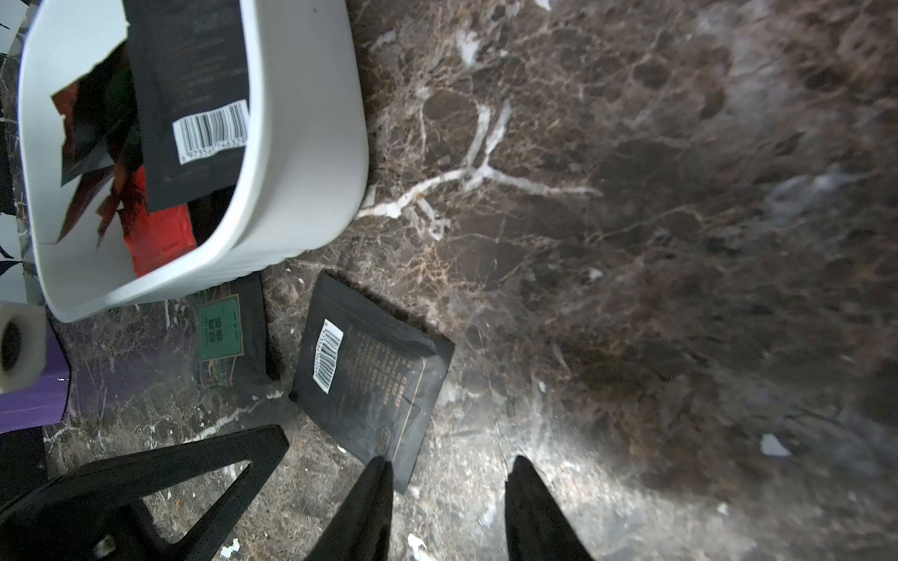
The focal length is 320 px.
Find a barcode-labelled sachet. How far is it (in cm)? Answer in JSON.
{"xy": [213, 131], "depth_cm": 12.7}
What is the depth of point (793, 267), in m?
0.088
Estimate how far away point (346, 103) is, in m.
0.132
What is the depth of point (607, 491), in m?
0.113
